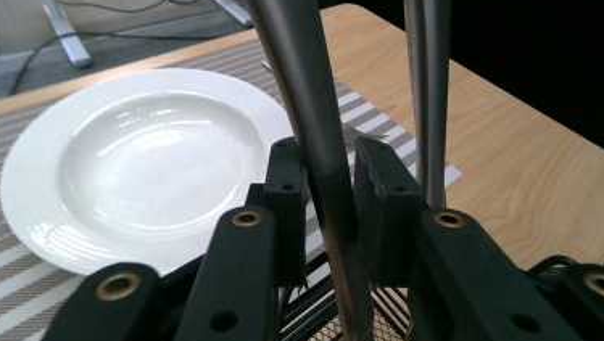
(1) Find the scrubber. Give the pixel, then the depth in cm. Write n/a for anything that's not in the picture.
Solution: n/a
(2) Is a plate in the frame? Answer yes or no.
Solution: Yes.
